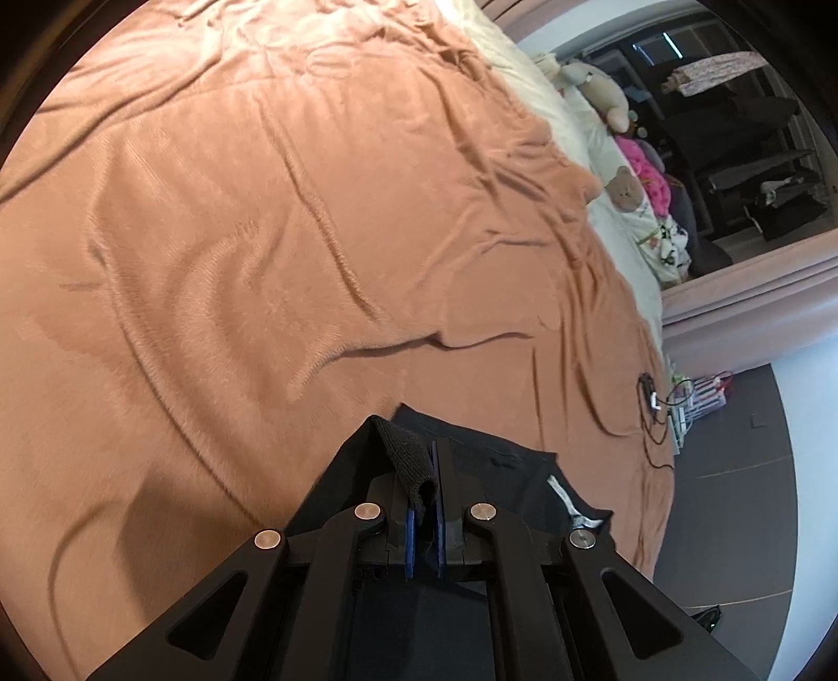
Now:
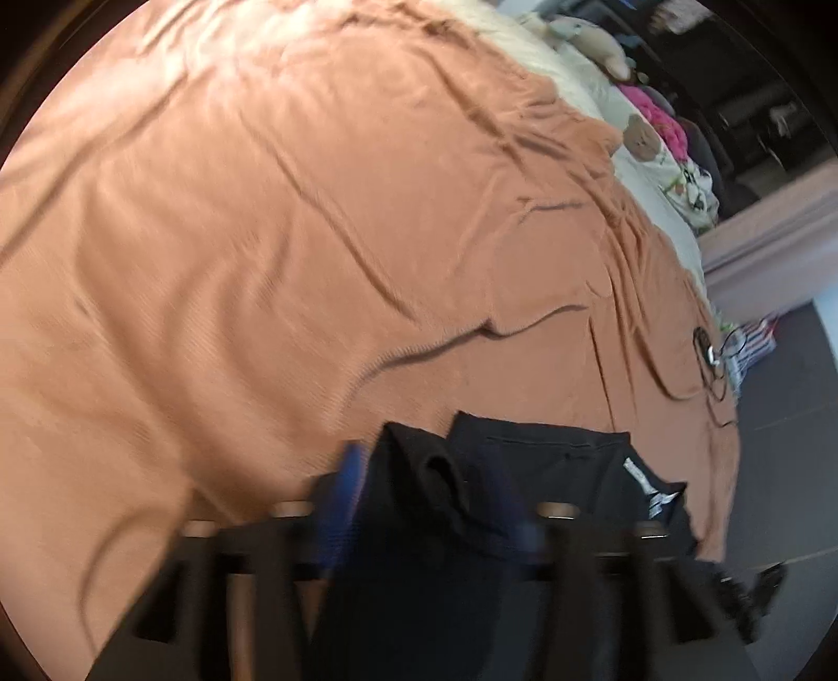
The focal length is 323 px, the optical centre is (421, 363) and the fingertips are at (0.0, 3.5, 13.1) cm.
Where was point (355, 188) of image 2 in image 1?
[346, 199]
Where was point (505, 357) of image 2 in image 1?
[449, 367]
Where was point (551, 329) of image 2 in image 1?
[495, 350]
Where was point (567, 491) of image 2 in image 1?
[492, 494]
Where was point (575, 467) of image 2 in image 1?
[500, 473]
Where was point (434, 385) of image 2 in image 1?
[383, 378]
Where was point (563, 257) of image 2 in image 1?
[519, 289]
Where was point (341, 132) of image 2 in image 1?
[343, 145]
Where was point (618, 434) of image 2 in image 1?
[545, 452]
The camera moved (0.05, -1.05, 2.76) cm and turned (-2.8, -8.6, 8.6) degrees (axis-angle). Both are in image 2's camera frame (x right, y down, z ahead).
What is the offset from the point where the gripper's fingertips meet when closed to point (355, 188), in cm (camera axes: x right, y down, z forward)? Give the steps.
In image 1: (346, 199)
Lens distortion: too large to triangulate
Depth by eye ≈ 17.6 cm
Right of the camera ≈ -4.1 cm
Down from the camera ≈ -10.8 cm
Offset = (right, down, depth) - fingertips = (-4.1, -10.8, 17.6) - (0.0, 3.5, 13.1) = (-4.1, -14.3, 4.5) cm
If I closed now, would that point be between the fingertips? no
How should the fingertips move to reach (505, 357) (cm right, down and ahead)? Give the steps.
In image 1: (449, 367)
Lens distortion: small
Corrected for the turn = (449, 367) rotated by (2.8, 8.6, -8.6) degrees = (498, 343)
Parallax in y = 343 - 357 = -14 px
Pixels from centre = 343 - 363 = -20 px
Depth = (focal length × move down - pixels from centre × move ahead) / parallax = (323 × (-1.05) - (-20) × 2.76) / (-14) = (-339.15 - (-55.2)) / (-14) = -283.95 / (-14) = 20.3 cm
Right of the camera = (x - centre x) × depth / focal length = (505 - 421) × 20.3 / 323 = 5.3 cm
Down from the camera = (y - centre y) × depth / focal length = (357 - 363) × 20.3 / 323 = -0.4 cm
Offset = (right, down, depth) - fingertips = (5.3, -0.4, 20.3) - (0.0, 3.5, 13.1) = (5.3, -3.9, 7.2) cm
If I closed now, would that point be between the fingertips? no
